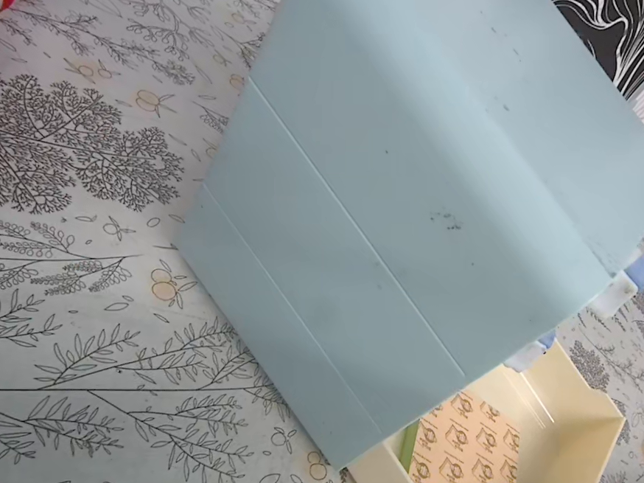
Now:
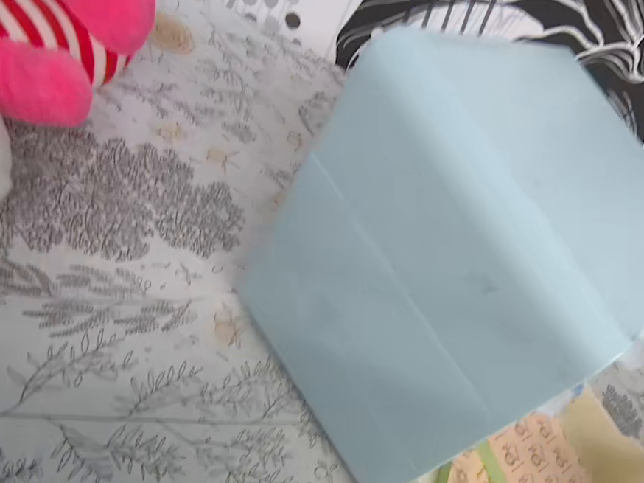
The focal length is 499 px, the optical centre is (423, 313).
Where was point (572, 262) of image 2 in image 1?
[544, 191]
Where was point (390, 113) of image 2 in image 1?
[336, 24]
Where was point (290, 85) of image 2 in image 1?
[231, 23]
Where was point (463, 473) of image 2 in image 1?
[431, 432]
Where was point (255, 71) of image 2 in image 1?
[190, 6]
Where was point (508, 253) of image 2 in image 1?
[473, 183]
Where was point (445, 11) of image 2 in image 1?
out of view
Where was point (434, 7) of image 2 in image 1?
out of view
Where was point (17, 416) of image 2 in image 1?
out of view
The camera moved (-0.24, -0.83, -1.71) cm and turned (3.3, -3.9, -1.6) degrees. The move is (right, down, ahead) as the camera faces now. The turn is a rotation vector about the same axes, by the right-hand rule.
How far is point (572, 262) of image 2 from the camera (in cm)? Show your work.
Same point in image 1: (544, 191)
Lens distortion: small, but non-square pixels can throw off triangulation
Estimated depth ≈ 16.3 cm
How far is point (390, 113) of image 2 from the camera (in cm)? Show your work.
Same point in image 1: (336, 24)
Lens distortion: small, but non-square pixels can throw off triangulation
Estimated depth ≈ 17.3 cm
